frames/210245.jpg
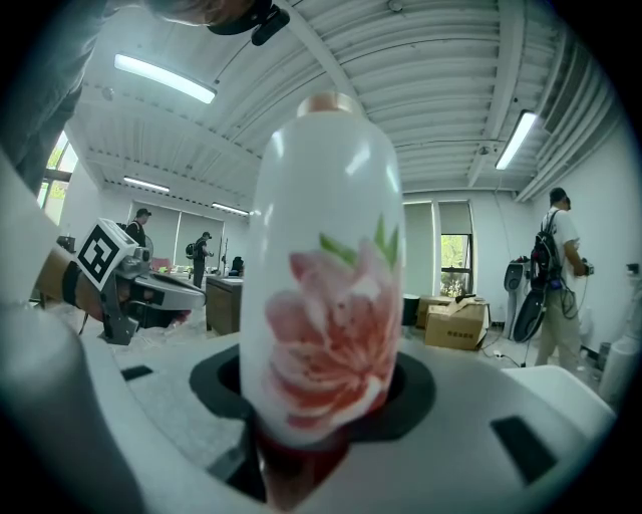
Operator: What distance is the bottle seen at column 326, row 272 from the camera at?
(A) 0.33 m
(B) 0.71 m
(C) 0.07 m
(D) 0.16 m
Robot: C
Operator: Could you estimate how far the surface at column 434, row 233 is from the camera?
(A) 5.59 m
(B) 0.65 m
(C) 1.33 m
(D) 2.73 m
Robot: D
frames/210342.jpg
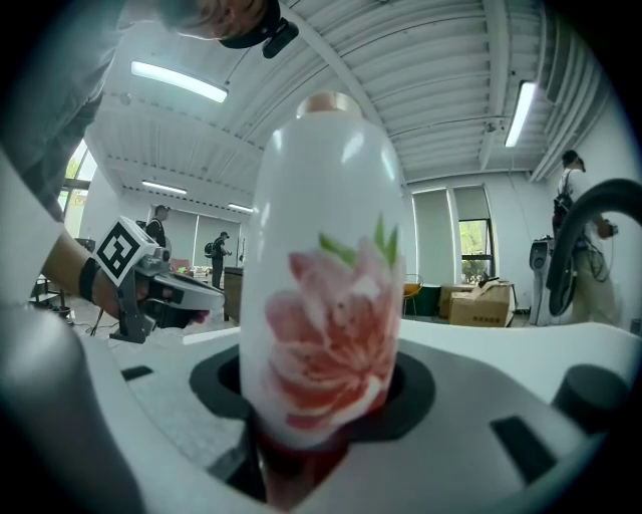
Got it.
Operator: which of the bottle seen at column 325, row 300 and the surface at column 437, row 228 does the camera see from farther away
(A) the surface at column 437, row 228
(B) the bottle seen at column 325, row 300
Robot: A
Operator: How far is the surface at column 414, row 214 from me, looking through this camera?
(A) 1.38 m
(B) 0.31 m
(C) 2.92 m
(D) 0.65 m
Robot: C
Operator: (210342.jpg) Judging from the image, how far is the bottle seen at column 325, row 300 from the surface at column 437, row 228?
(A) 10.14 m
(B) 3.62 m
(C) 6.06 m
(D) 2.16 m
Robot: B
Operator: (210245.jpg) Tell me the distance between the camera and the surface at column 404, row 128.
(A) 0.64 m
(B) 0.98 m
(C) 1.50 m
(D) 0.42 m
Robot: C
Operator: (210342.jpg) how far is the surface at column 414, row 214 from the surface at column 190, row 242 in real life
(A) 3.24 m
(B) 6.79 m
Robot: B
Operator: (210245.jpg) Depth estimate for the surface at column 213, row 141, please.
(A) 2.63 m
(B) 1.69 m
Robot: B
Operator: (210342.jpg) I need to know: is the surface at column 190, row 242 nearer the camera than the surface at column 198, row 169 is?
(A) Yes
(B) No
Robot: B
